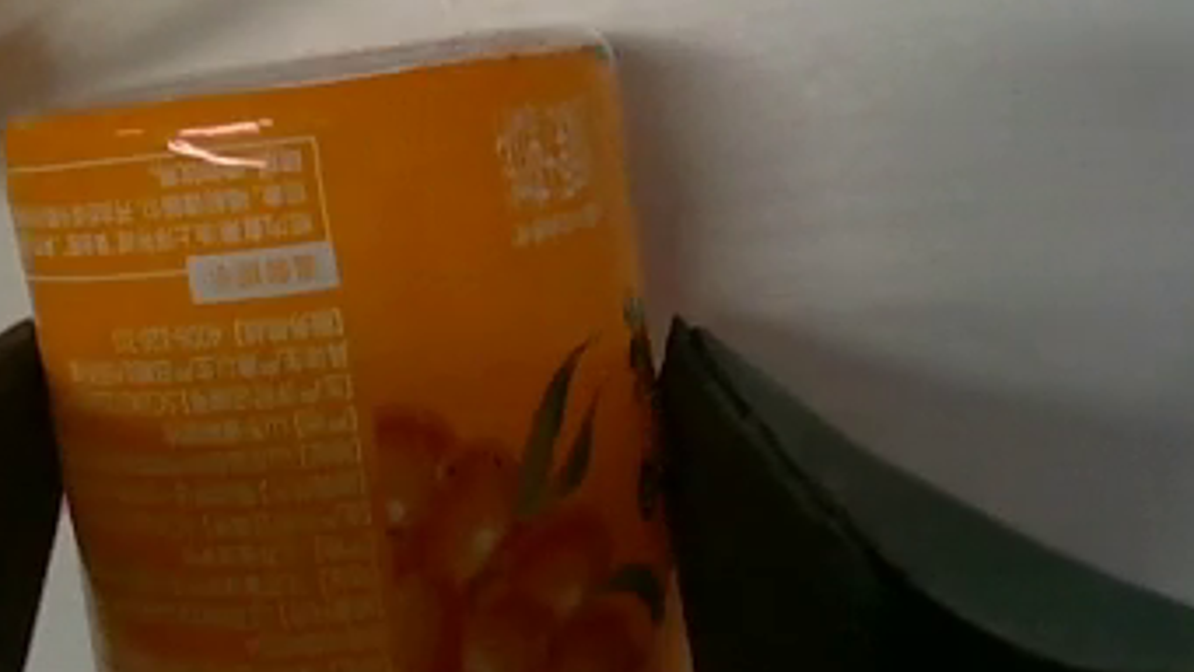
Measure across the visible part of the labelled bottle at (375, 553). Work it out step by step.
True size ≈ 5.6 cm
Edges: (88, 592), (661, 516)
Size in the image = sqrt((661 - 88)^2 + (592 - 516)^2) = 578 px
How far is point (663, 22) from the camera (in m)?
0.158
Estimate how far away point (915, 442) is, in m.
0.157
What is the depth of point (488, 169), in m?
0.120
